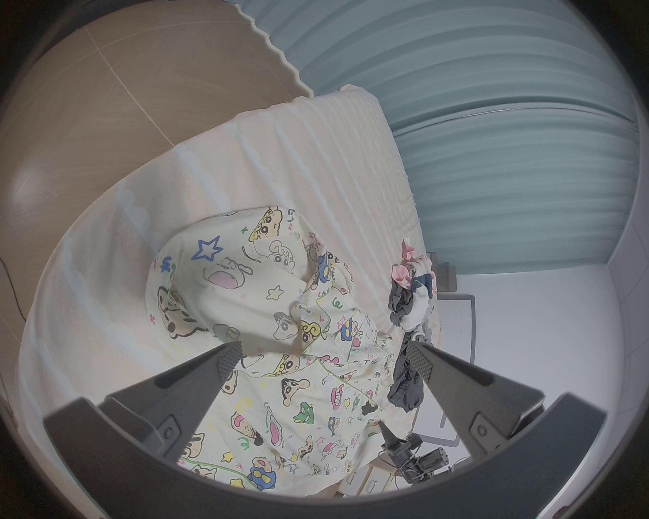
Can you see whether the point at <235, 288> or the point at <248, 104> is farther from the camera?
The farther one is the point at <248, 104>.
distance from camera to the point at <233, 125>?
That's 18 centimetres.
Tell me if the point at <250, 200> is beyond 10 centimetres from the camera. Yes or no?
yes
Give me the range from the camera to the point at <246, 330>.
Estimated at 16 centimetres.
